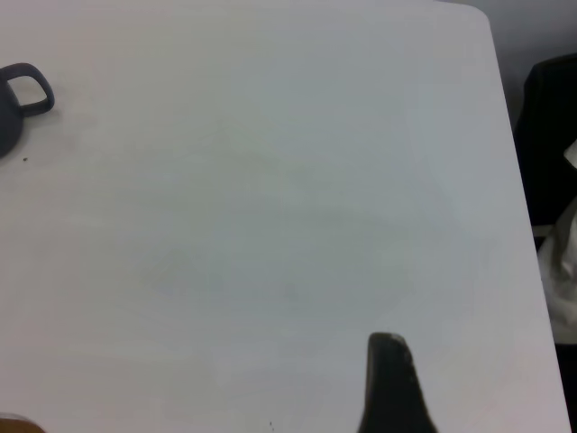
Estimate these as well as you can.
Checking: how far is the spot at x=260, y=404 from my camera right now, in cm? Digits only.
43.6
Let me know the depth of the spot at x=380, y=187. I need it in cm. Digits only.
54.8
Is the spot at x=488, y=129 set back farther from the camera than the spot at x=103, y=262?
yes
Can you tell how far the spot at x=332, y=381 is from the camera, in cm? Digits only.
44.9
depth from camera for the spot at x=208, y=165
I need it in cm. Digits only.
54.7
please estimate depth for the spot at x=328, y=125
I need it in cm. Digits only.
58.4
